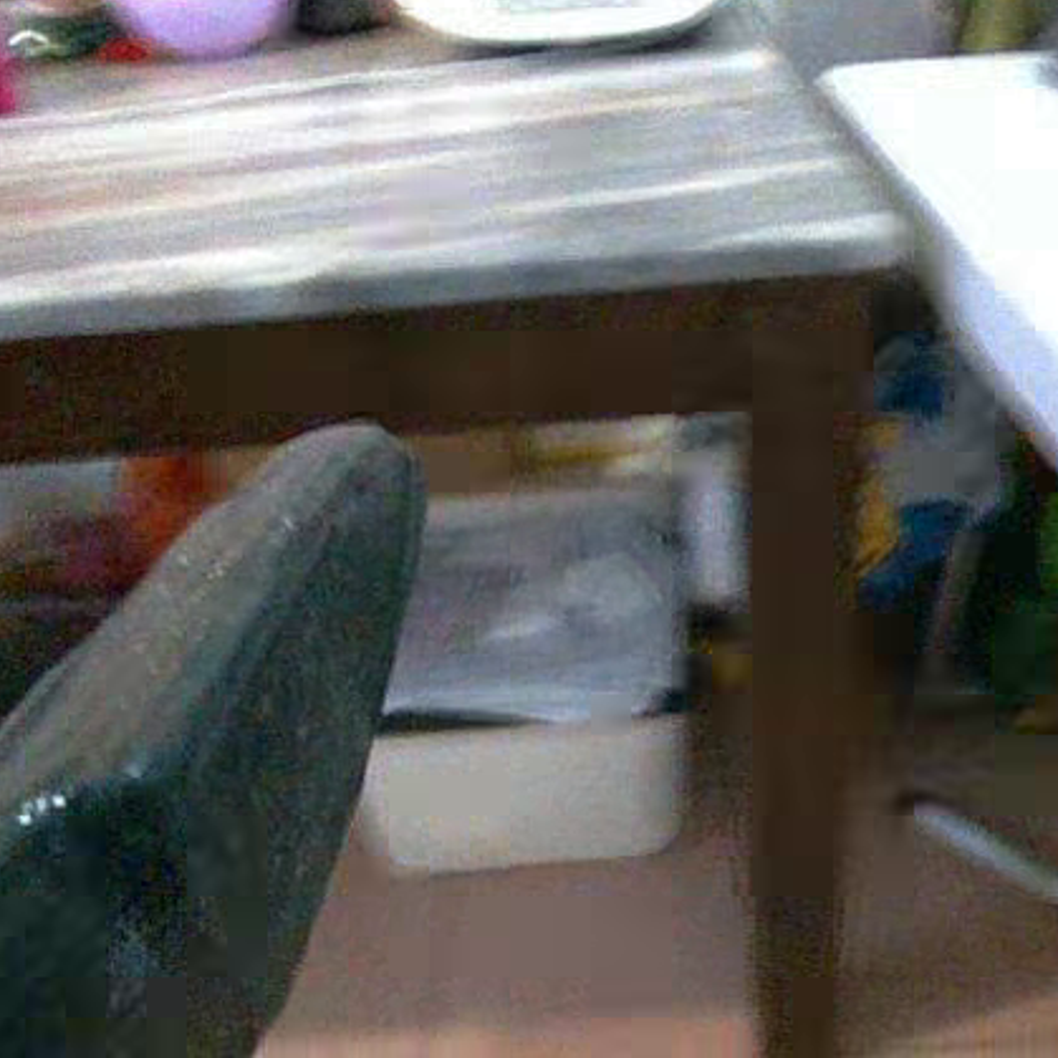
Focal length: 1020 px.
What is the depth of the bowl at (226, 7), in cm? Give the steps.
Actual size ≈ 15.3 cm
Endpoints: (117, 18), (293, 1)
Apparent size = √((293 − 117)² + (18 − 1)²) = 177 px
Distance from the camera = focal length × actual size / apparent size = 1020 × 15.3 / 177 = 88.2 cm
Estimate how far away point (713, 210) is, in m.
0.45
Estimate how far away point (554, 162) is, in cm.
51.7
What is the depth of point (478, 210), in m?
0.46
